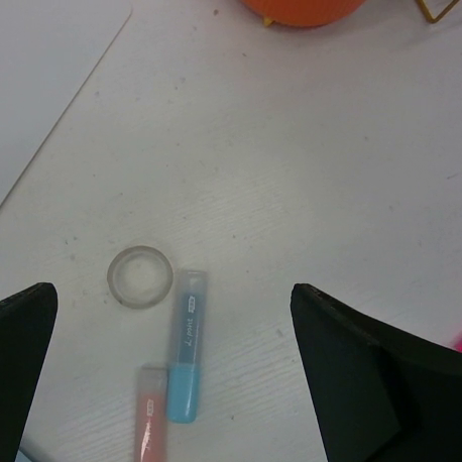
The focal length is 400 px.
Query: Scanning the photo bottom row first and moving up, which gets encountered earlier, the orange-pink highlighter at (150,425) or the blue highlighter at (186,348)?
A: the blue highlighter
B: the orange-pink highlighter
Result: B
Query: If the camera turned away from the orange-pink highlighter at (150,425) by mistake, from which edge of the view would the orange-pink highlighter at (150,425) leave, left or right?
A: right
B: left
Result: B
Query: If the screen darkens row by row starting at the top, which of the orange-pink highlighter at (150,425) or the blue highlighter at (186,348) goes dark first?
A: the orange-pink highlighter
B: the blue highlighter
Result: B
